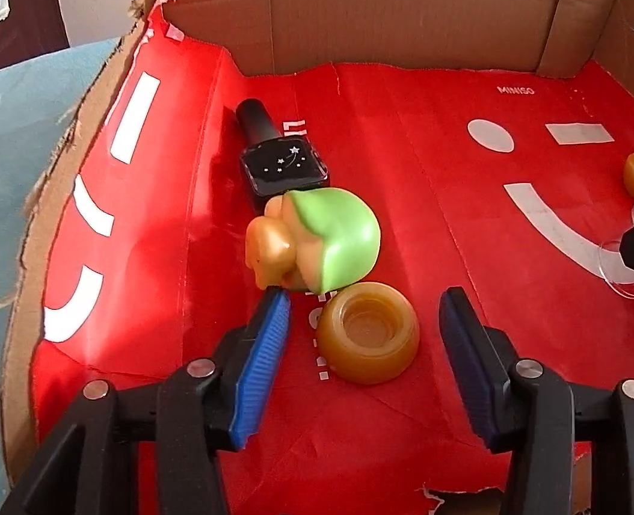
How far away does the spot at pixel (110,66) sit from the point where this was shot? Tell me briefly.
Depth: 0.122 meters.
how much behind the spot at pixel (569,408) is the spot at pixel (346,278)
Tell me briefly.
Something like 0.063 meters.
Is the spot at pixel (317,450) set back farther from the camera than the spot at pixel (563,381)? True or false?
True.
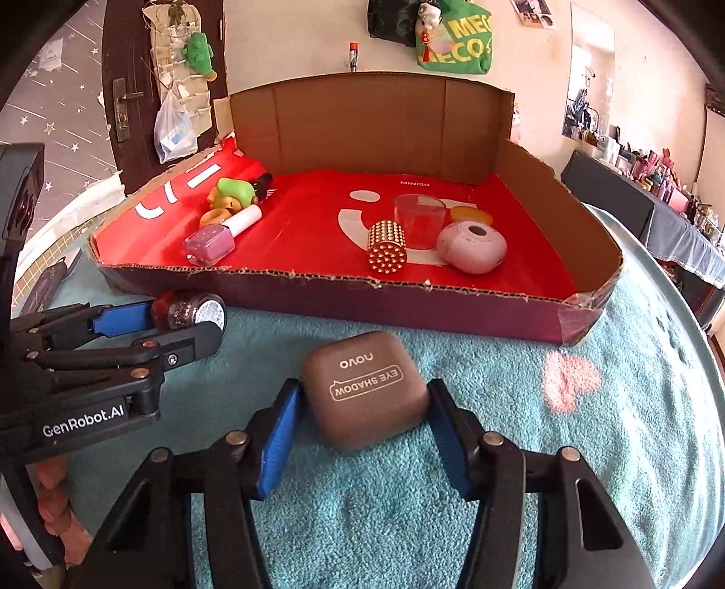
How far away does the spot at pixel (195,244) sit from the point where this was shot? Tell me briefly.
Depth: 0.182 meters.
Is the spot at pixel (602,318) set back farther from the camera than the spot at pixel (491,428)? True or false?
True.
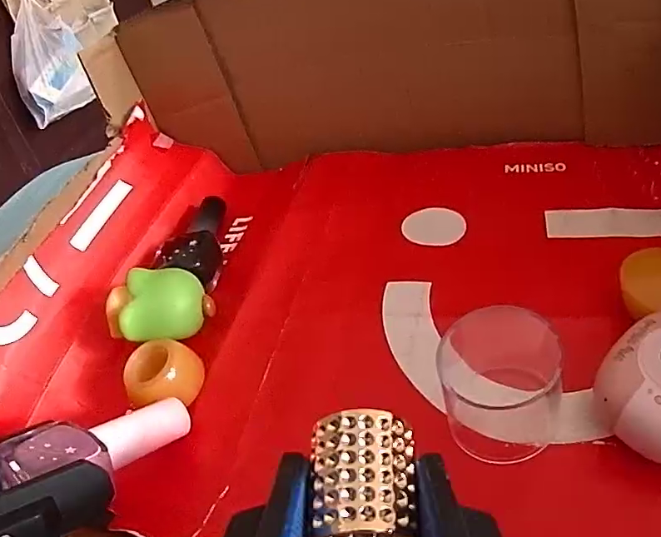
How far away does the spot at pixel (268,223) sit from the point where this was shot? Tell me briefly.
Depth: 0.292 meters.
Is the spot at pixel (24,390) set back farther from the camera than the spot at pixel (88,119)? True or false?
False.
